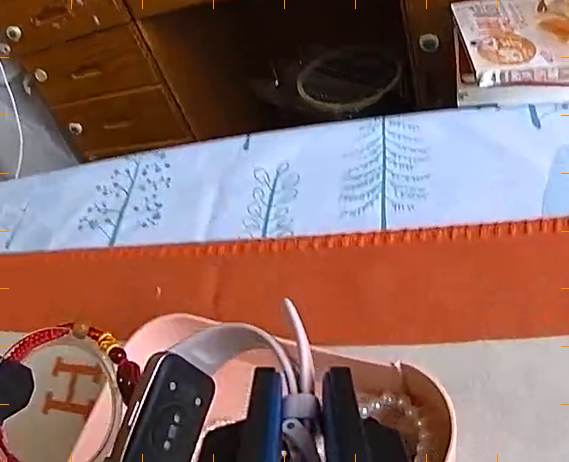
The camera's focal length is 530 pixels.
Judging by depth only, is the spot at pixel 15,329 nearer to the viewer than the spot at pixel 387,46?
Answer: Yes.
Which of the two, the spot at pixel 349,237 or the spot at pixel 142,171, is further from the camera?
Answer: spot at pixel 142,171
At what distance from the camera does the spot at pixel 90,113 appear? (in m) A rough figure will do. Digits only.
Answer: 1.15
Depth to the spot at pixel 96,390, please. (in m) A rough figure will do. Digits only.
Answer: 0.32
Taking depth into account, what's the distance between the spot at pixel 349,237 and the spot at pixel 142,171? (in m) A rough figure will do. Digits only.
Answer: 0.21
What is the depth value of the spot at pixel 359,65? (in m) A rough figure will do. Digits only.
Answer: 1.18
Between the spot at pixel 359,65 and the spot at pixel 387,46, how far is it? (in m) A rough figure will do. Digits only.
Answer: 0.09
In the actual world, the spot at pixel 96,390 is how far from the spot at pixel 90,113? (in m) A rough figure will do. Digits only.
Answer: 0.97
